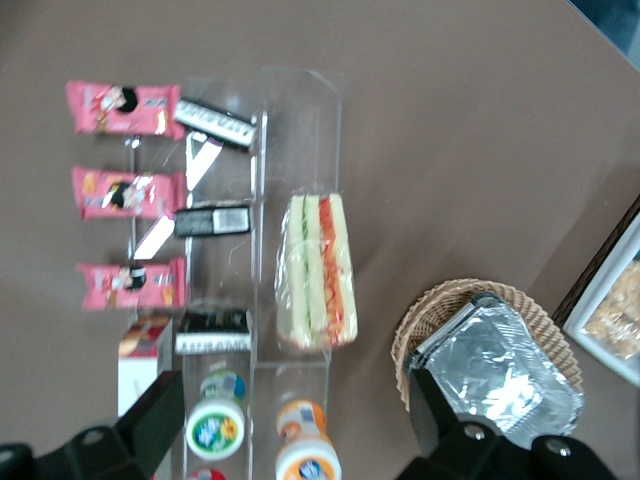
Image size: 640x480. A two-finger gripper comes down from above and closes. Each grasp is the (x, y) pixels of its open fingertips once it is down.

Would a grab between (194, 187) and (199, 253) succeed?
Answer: Yes

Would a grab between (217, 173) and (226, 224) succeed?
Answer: No

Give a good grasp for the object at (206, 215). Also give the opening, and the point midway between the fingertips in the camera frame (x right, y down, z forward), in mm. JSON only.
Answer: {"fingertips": [[215, 194], [219, 243]], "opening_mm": 51, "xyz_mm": [-110, -22, 397]}

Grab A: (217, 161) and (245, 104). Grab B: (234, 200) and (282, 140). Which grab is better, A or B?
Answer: A

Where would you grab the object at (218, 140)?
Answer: [[211, 155], [228, 103]]

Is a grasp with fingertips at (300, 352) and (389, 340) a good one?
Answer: No

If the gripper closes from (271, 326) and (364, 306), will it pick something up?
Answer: Yes

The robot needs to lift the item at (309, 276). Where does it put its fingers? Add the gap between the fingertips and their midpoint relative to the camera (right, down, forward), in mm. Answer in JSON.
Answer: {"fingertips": [[273, 296], [363, 290]], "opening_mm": 73, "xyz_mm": [-5, 42, 309]}

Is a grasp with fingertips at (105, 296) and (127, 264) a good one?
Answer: No

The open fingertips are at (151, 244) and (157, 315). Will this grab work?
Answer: No

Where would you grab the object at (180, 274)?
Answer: [[140, 251], [145, 308]]

